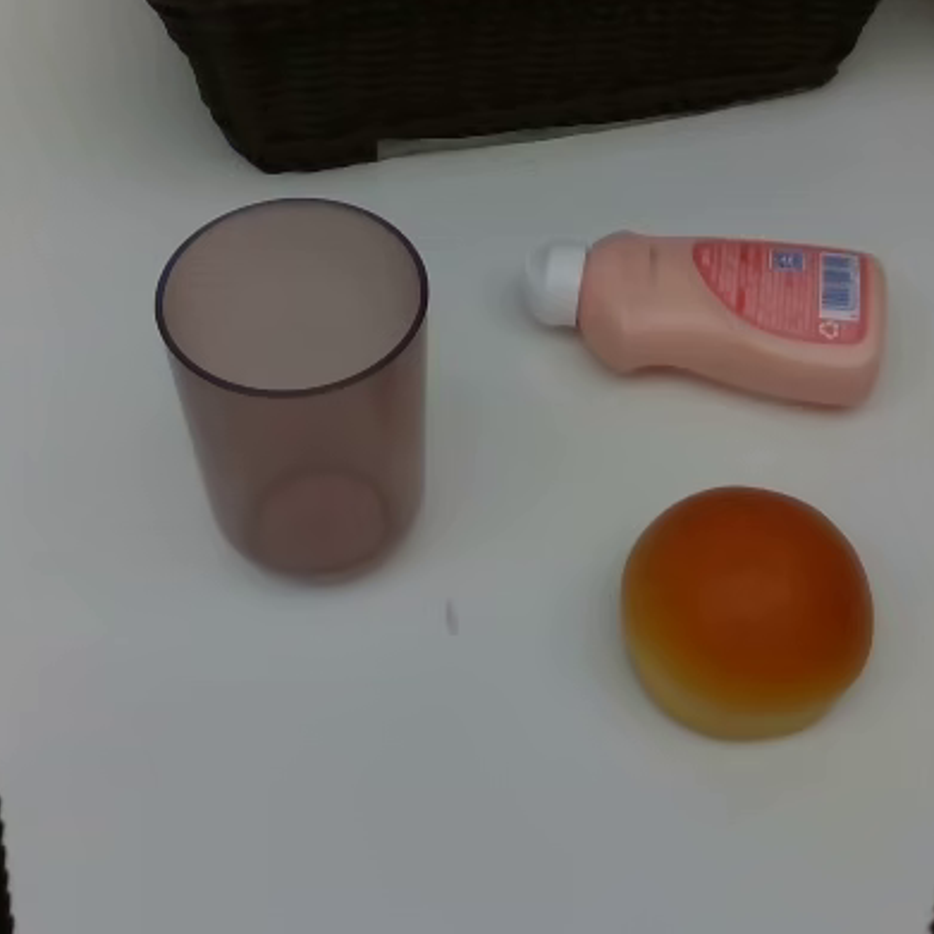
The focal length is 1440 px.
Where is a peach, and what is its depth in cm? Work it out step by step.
Location: (748, 610)
Opposite edges: (622, 613), (873, 613)
Apparent span = 873 − 622 = 251 px
Real span ≈ 6.6 cm
Distance from the camera = focal length × real span / apparent span = 1440 × 6.6 / 251 = 37.9 cm
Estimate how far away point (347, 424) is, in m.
0.36
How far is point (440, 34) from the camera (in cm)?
48.3
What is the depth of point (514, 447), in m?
0.46
